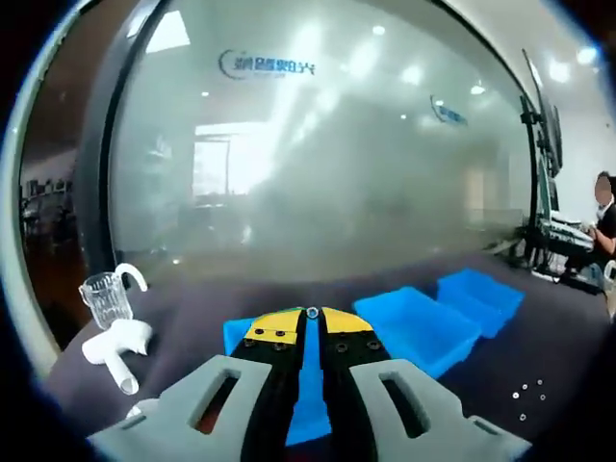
- Estimate the distance from the camera to point <181, 218>.
- 38.0 centimetres
- Give the depth of point <400, 125> relative to the camera.
- 49.6 centimetres
- Find the distance between point <280, 51> and point <400, 125>.
- 38.2 centimetres
- So which is further, point <425, 308> or point <354, 131>?
- point <354, 131>
- Looking at this photo, what's the depth of point <280, 51>?
- 37.2 centimetres
